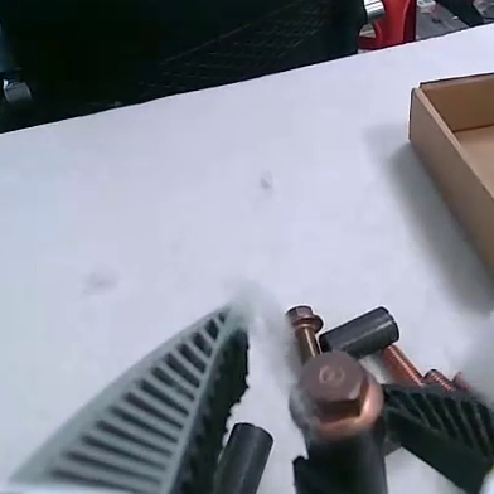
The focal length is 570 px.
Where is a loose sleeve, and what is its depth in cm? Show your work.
Position in the image: (358, 332)
Edge pixels: (351, 320), (368, 354)
Size in the image = √((368 − 351)² + (354 − 320)²) = 38 px
Physical size ≈ 1.7 cm
Distance = focal length × physical size ÷ size in the image = 570 × 1.7 ÷ 38 = 25.5 cm
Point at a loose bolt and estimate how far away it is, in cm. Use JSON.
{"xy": [305, 321], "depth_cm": 28.0}
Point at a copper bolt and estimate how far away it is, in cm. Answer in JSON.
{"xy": [337, 395], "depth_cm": 12.3}
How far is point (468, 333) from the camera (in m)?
0.281
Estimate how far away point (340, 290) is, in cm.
30.7
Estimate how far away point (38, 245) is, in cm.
34.6
